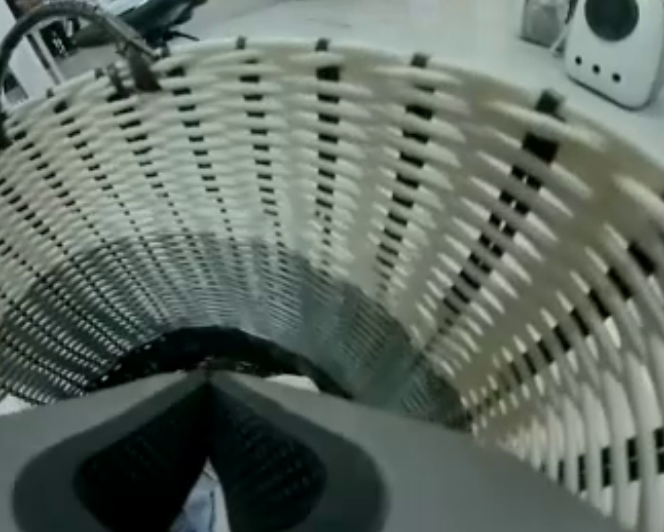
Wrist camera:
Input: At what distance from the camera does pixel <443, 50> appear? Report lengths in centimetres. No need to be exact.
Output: approximately 120 centimetres
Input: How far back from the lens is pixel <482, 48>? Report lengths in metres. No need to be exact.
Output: approximately 1.18 metres
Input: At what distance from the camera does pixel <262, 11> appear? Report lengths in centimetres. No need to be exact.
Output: approximately 244 centimetres
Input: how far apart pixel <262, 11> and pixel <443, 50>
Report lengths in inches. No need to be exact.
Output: approximately 91 inches
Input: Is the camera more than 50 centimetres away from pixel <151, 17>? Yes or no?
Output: yes
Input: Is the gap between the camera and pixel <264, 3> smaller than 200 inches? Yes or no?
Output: yes
